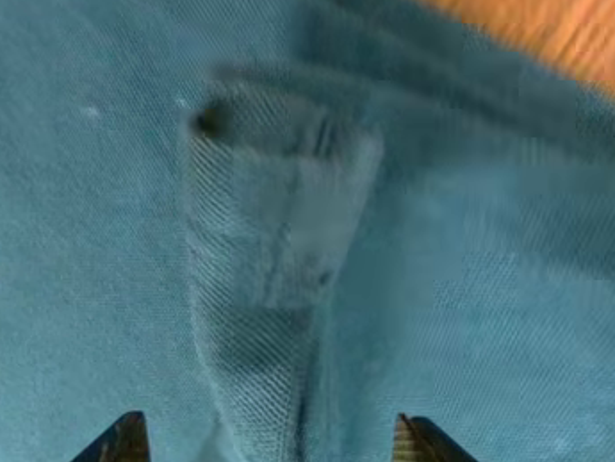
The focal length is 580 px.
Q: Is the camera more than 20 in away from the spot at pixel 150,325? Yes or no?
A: No.
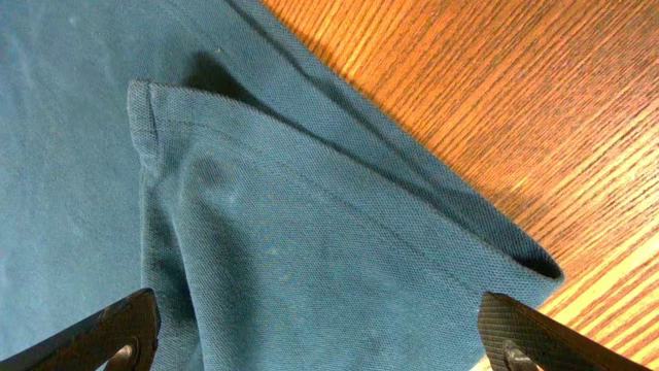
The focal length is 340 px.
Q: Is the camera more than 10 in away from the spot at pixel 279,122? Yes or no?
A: No.
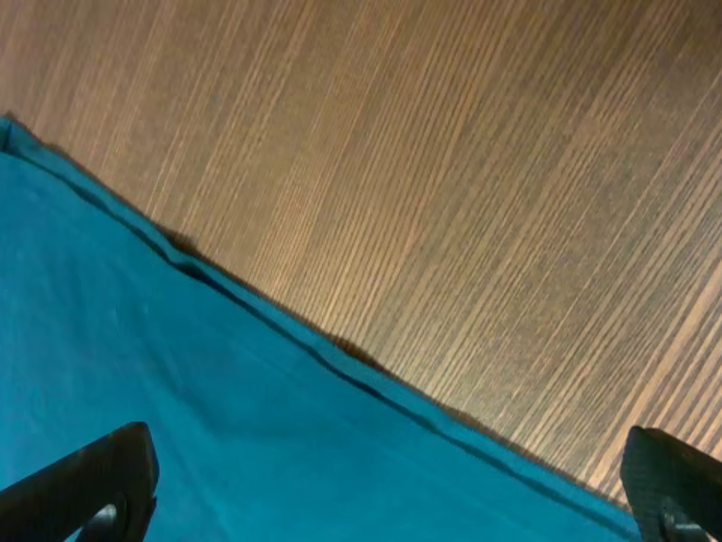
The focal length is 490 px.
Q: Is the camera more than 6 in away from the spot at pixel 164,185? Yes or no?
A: Yes.
